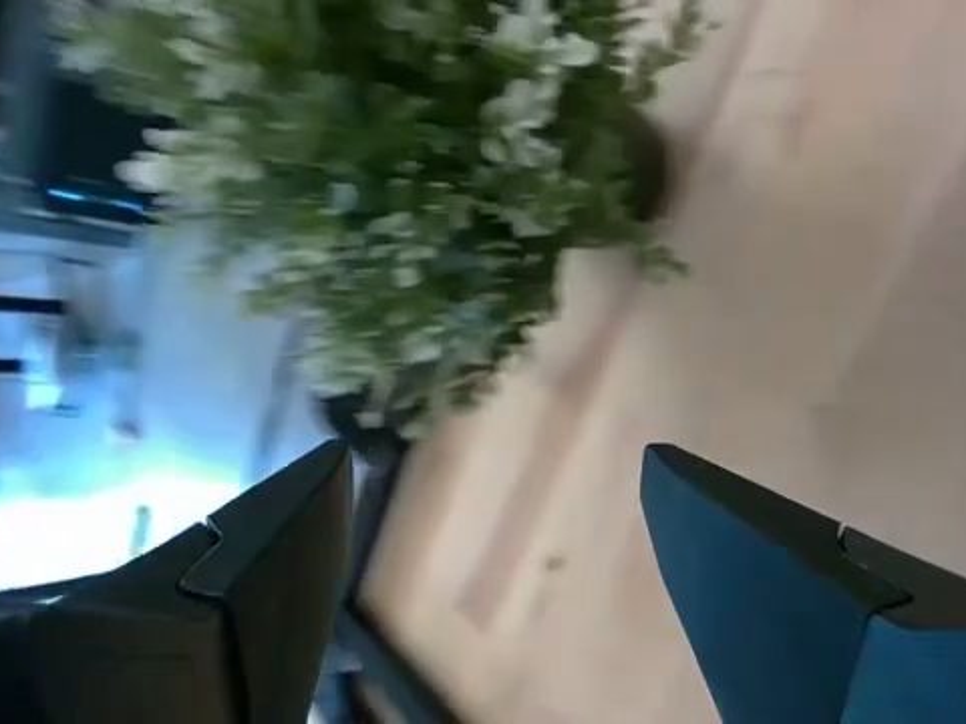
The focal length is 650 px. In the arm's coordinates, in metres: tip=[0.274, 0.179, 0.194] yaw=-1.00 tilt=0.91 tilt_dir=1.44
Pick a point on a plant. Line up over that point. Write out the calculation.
Plant: at (391, 182)
Spot straight below the gripper: (824, 482)
Error right in the image ≈ -0.037 m
Error up in the image ≈ 0.070 m
Image right, in the arm's axes = (cos(yaw), sin(yaw)) = (cos(-1.00), sin(-1.00)) = (0.540, -0.841)
Image up, in the arm's axes = (-sin(yaw), cos(yaw)) = (0.841, 0.540)
Move = error right × image right + error up × image up = -0.037 × (0.540, -0.841) + 0.070 × (0.841, 0.540) = (0.039, 0.069) m
New position = tip + move = (0.274, 0.179) + (0.039, 0.069) = (0.313, 0.248) m
Length of the move = √(0.039² + 0.069²) = 0.079 m
Lined up before the move (within 0.02 m)? 0.079 ≥ 0.02, so no
